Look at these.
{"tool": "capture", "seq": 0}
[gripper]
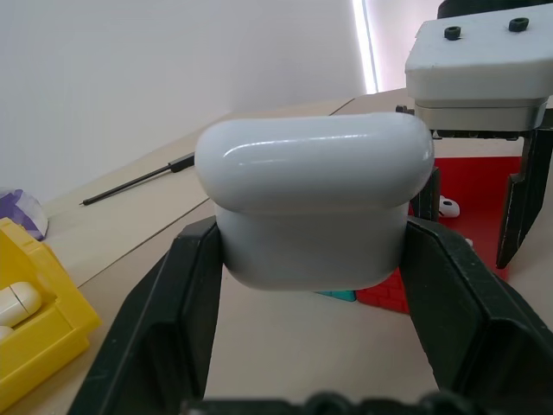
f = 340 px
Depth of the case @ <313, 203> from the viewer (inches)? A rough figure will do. Approx. 3 in.
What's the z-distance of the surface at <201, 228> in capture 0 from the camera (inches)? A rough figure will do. Approx. 3 in.
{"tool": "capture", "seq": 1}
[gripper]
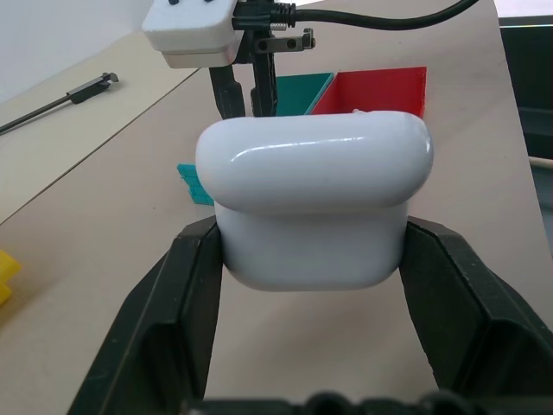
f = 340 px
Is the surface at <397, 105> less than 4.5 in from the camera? No.
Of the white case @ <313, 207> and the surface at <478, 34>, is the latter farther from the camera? Yes.
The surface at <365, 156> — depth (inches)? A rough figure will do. Approx. 3 in.
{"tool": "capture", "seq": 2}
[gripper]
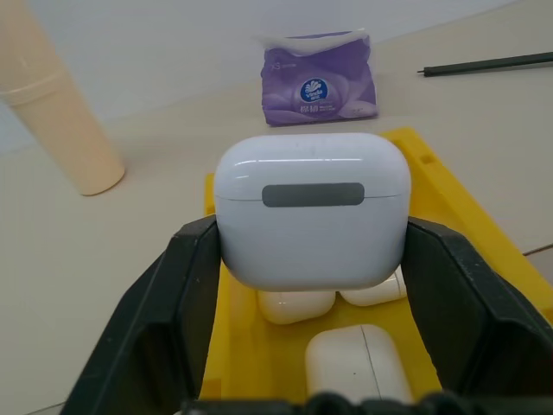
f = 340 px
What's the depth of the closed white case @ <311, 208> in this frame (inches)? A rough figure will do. Approx. 3 in.
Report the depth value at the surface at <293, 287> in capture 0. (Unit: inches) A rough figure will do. Approx. 4 in.
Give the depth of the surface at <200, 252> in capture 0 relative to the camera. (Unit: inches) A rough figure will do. Approx. 3 in.
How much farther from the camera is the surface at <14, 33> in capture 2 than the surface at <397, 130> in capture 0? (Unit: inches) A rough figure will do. 7 in.
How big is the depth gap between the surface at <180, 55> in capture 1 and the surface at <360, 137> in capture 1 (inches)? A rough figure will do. Approx. 4 in.
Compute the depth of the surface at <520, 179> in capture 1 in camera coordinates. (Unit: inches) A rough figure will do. Approx. 8 in.
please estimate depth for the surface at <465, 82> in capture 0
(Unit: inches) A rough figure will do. Approx. 4 in.
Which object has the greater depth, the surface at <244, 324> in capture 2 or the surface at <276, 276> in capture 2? The surface at <244, 324> in capture 2.
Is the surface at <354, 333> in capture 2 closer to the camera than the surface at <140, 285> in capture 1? No.
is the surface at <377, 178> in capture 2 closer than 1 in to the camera No.
